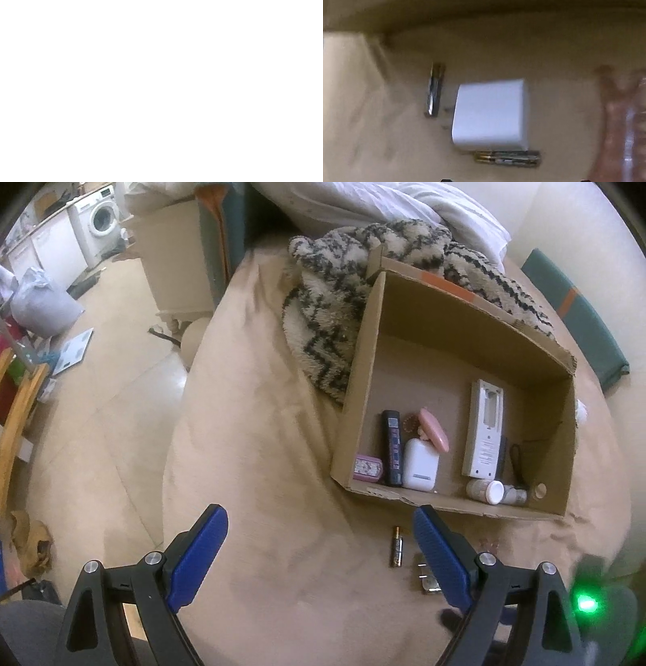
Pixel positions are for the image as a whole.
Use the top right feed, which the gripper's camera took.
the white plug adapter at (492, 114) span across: 4.3cm.
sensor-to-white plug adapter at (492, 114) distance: 13.8cm.
